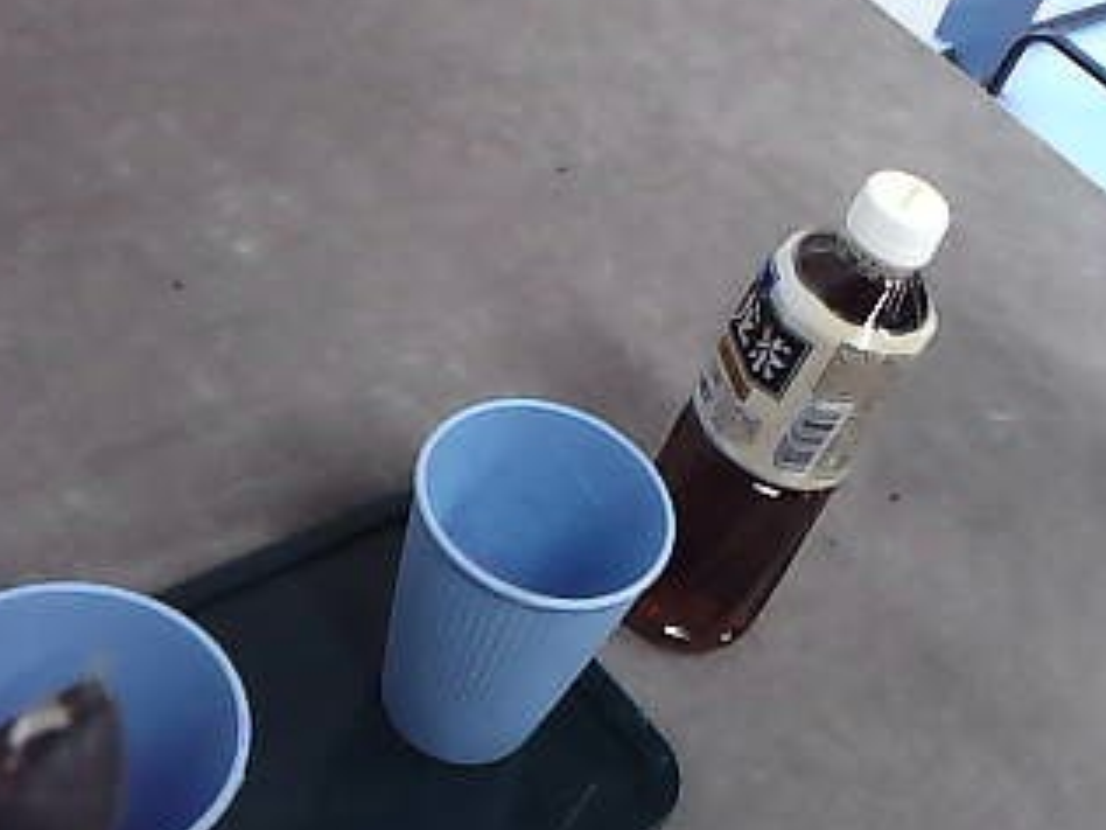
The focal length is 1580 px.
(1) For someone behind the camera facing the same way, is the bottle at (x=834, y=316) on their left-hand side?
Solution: No.
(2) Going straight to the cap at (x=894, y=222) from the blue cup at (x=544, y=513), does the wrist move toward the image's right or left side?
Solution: Right.
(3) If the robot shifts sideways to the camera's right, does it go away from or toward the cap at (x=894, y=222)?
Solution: Toward.
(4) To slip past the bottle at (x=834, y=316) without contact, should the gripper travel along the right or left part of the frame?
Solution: Left.
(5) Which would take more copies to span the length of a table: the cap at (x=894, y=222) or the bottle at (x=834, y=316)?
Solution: The cap.
